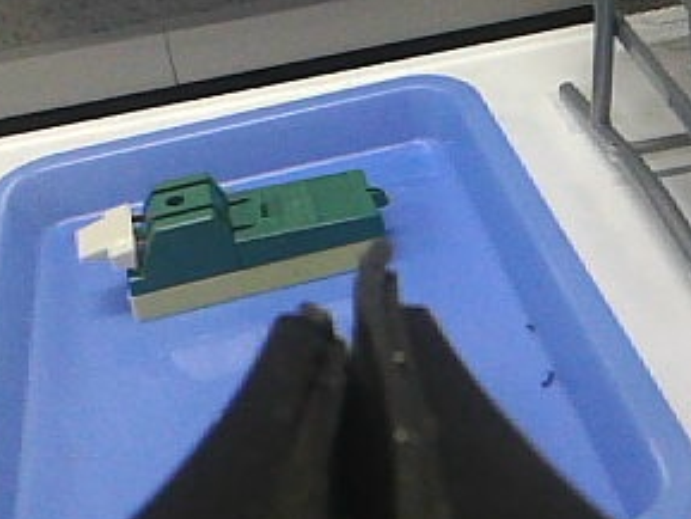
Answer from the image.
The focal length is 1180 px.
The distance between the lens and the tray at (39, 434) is 0.494 m.
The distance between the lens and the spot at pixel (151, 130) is 0.675 m.
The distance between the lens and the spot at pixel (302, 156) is 0.620 m.
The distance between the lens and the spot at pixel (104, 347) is 0.531 m.
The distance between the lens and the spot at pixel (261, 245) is 0.529 m.
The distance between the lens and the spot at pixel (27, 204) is 0.600 m.
